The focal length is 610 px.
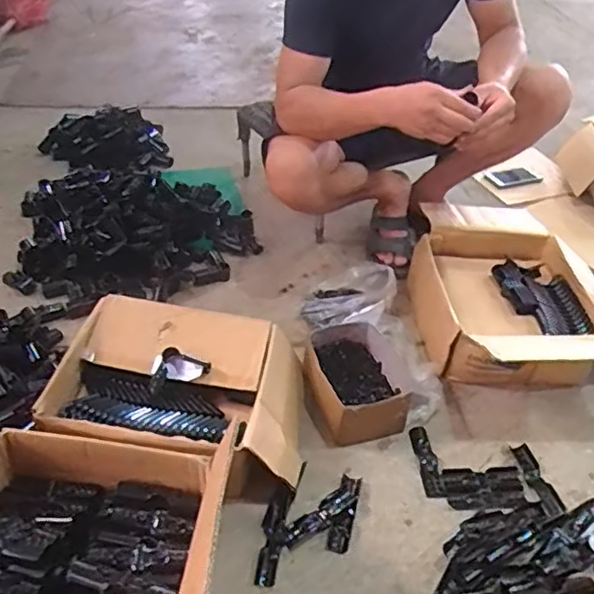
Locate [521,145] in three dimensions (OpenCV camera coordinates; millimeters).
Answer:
(476, -323, 1313)

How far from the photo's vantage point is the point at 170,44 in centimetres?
231.6

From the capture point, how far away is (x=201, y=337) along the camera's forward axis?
3.420 feet

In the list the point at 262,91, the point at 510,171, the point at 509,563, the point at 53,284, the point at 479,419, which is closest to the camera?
the point at 509,563

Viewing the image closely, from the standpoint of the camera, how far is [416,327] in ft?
4.296

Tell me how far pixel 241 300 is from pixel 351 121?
1.447 ft

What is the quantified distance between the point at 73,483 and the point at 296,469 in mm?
336

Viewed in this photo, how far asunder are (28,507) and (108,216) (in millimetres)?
645

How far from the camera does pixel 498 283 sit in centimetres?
129.1

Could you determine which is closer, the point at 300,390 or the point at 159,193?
the point at 300,390

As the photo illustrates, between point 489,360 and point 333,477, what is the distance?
0.367 metres

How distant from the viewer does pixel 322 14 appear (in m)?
1.202

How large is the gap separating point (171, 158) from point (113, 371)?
0.825 meters

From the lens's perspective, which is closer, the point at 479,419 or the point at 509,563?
the point at 509,563

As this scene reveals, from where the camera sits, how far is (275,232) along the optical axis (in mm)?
1592

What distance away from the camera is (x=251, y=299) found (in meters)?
1.305

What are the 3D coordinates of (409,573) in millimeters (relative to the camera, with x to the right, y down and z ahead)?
(162, 397, 893)

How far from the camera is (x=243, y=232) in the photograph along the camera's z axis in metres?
1.423

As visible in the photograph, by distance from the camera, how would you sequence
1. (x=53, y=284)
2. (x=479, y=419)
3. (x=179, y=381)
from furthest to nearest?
(x=53, y=284)
(x=479, y=419)
(x=179, y=381)

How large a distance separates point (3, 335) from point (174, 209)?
50.1 cm

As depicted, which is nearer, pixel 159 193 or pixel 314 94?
pixel 314 94

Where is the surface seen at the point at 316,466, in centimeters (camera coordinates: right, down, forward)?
(3.1, 27.4, 100.0)

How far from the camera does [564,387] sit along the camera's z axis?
1180 millimetres
